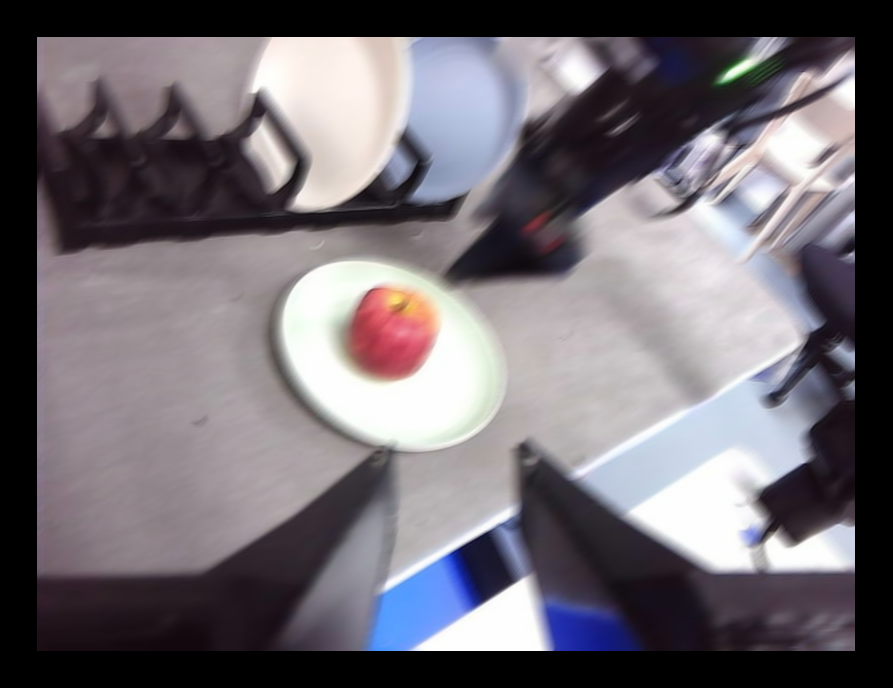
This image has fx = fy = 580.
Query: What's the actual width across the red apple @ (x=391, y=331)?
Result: About 7 centimetres
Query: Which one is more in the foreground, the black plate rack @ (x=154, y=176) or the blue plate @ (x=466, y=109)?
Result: The black plate rack
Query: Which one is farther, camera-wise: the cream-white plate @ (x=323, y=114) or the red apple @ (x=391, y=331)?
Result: The cream-white plate
